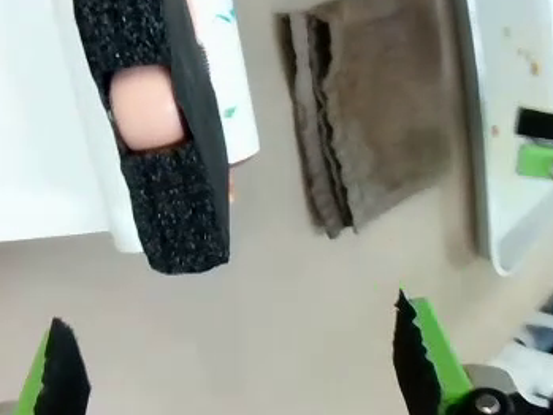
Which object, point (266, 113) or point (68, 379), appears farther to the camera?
point (266, 113)

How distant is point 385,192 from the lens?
0.424 meters

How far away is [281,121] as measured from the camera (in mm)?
356

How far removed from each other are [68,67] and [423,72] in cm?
32.8

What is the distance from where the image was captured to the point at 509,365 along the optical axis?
2.706 ft

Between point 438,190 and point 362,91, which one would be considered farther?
point 438,190

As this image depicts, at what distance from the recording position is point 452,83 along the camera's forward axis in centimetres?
48.9

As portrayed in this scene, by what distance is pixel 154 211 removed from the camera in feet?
0.437

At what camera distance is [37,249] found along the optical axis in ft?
0.855

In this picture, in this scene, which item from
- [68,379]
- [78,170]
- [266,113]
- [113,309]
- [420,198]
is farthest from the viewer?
[420,198]

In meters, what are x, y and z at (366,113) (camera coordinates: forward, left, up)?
(0.396, -0.064, 0.066)

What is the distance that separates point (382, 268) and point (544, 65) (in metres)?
0.379

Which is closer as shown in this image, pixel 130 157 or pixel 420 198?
pixel 130 157

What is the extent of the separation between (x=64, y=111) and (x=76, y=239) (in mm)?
96

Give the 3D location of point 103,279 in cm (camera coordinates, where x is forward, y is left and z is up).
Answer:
(28.8, 9.0, -3.8)

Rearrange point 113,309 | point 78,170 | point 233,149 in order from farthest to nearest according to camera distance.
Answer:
point 113,309
point 233,149
point 78,170

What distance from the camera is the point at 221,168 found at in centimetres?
15.9

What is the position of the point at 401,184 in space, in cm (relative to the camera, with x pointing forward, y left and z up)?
(43.8, -9.8, 1.7)

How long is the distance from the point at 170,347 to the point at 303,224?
12.2 centimetres

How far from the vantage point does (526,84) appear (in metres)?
0.603

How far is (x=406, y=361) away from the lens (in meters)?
0.132

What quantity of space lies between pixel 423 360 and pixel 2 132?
177 mm

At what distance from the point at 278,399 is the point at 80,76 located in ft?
0.946
